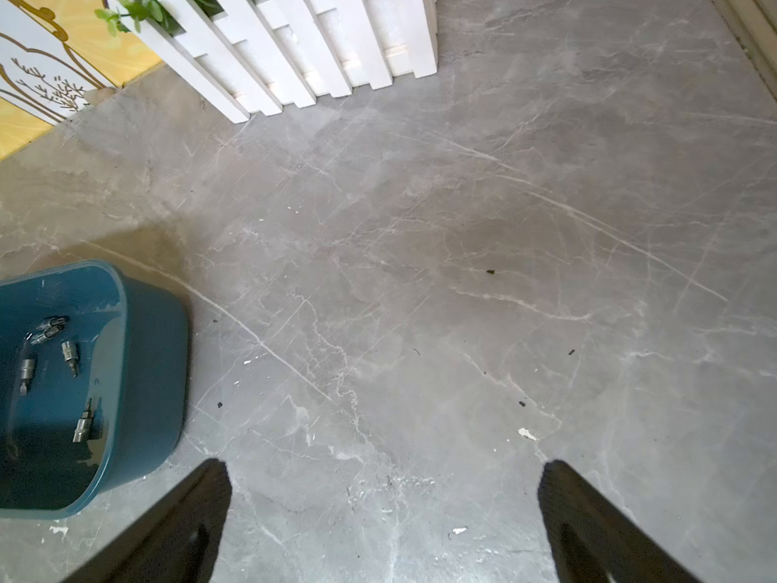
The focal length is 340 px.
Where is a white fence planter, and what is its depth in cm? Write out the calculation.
Location: (293, 45)
Opposite edges: (158, 54), (436, 54)
Apparent size = 436 - 158 = 278 px
Physical size ≈ 21.4 cm
Depth = focal length × physical size / apparent size = 340 × 21.4 / 278 = 26.2 cm
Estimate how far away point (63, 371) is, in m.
0.332
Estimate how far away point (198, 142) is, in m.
0.347
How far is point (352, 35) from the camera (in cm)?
24.4
